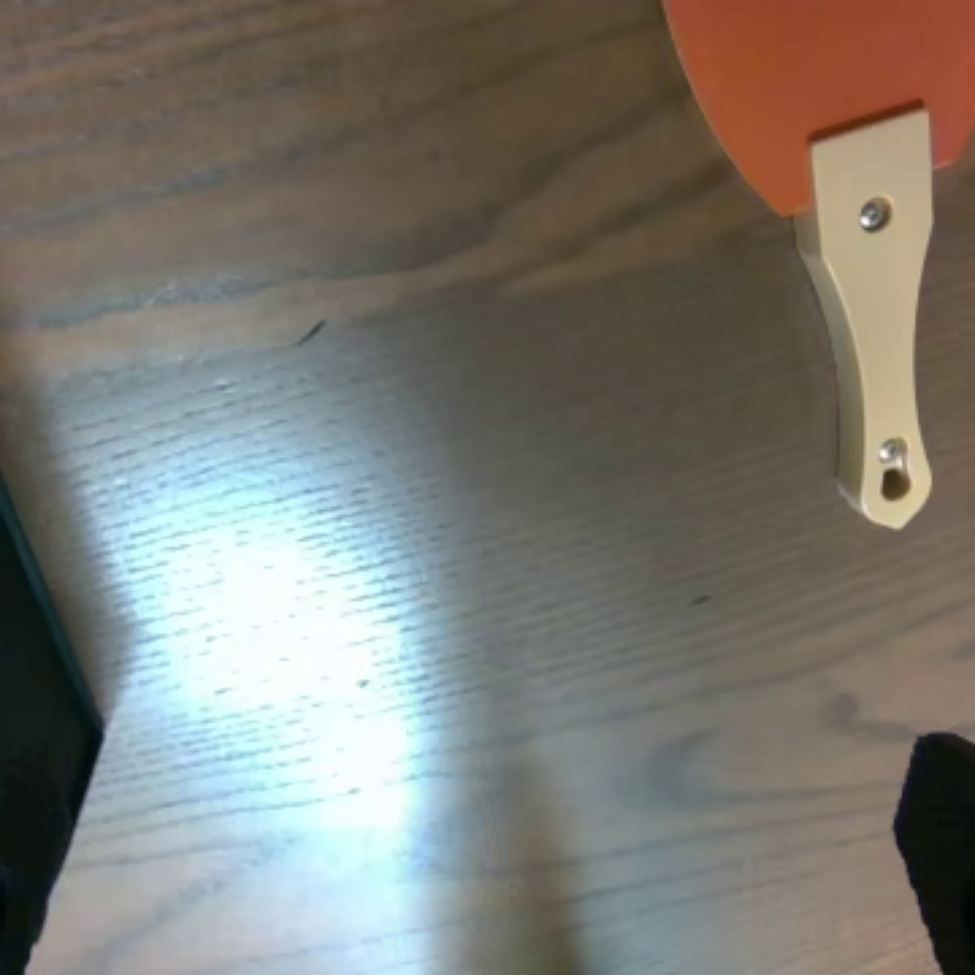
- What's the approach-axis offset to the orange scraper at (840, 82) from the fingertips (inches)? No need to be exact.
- Moving straight along its axis, the tool tip reaches the level of the orange scraper at (840, 82) after 7 in.
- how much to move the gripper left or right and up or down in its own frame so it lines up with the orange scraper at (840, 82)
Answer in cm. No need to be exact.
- The alignment correction needed for the orange scraper at (840, 82) in the gripper frame is 10 cm to the right and 7 cm up.
